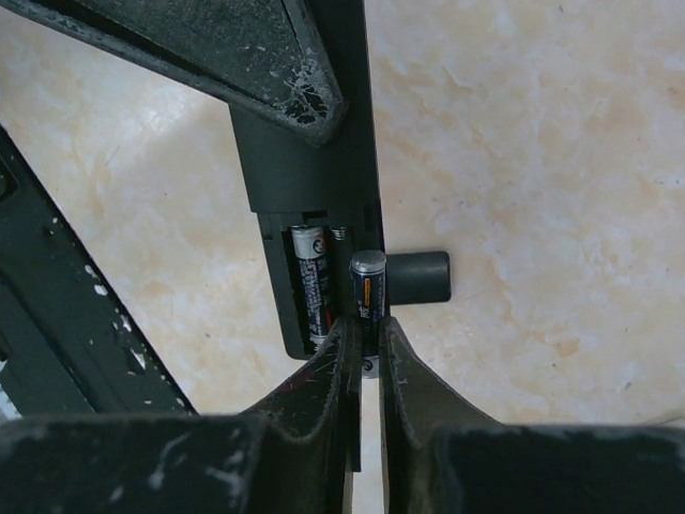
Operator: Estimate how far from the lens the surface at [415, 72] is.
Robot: I'd estimate 0.335 meters.
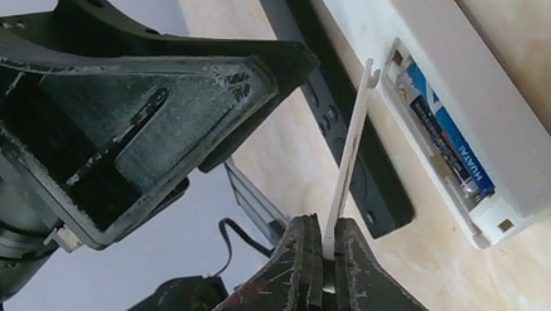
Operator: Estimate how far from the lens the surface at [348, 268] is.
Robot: I'd estimate 0.101 meters.
